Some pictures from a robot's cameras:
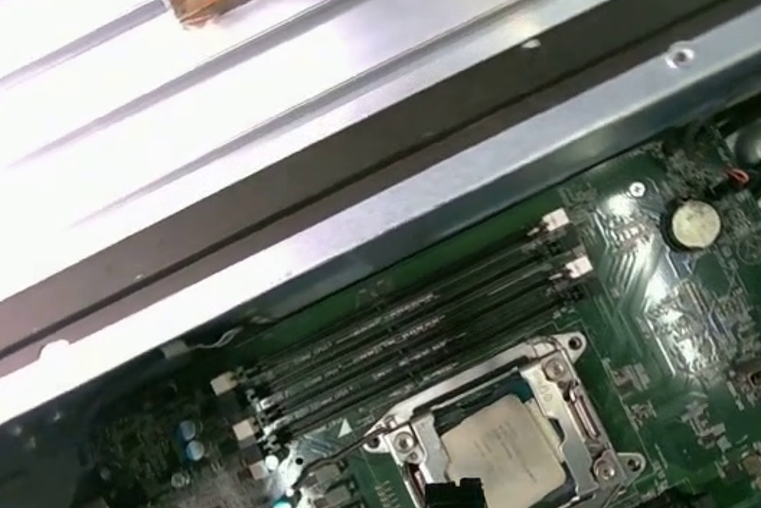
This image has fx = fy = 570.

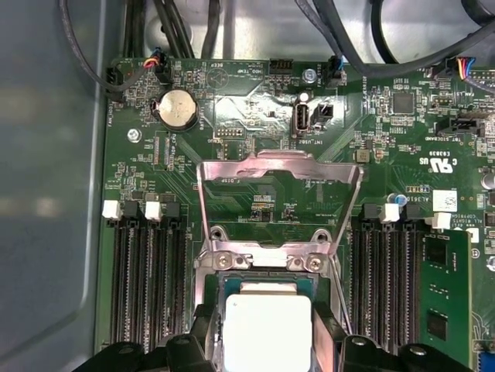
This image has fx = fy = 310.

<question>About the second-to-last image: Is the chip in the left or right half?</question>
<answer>right</answer>
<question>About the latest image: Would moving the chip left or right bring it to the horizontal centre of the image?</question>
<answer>left</answer>
